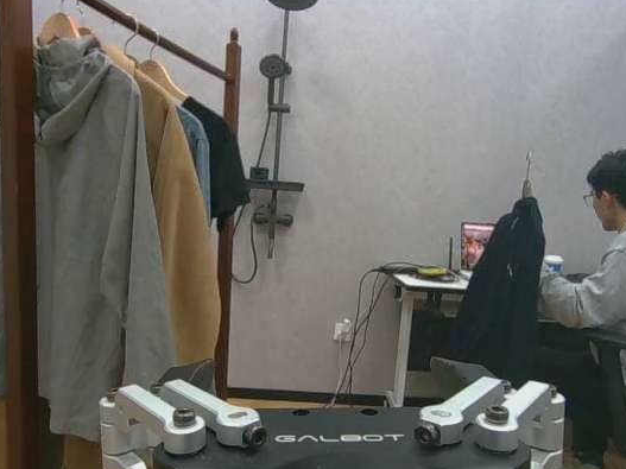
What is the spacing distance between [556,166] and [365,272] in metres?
1.087

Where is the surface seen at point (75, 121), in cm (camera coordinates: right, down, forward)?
(-39.1, -18.6, 77.3)

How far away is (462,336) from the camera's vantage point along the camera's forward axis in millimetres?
1527

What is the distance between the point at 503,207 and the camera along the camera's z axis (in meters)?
2.373

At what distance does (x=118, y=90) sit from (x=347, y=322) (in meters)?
1.815

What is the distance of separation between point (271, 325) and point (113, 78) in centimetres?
176.8

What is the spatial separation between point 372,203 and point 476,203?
0.525 meters

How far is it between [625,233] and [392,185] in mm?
1106

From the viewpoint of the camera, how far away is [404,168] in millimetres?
2354

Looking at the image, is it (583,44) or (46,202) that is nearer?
(46,202)

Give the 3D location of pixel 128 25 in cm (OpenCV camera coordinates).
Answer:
(-38.8, -44.0, 100.2)

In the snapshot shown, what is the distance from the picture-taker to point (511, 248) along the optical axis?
54.70 inches

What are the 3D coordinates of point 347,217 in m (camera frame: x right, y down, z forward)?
(0.169, -0.080, 2.356)

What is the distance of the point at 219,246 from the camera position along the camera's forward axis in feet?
4.633

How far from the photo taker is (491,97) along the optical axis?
92.61 inches

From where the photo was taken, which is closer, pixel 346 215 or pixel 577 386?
pixel 577 386

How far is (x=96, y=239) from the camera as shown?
31.24 inches

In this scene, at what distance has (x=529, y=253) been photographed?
4.341 feet

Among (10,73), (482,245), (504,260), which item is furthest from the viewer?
(482,245)

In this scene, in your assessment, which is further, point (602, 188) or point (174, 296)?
point (602, 188)

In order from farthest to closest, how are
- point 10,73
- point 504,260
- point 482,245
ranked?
point 482,245, point 504,260, point 10,73

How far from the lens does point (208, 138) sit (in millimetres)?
1036

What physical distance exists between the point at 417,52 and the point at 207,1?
1029mm
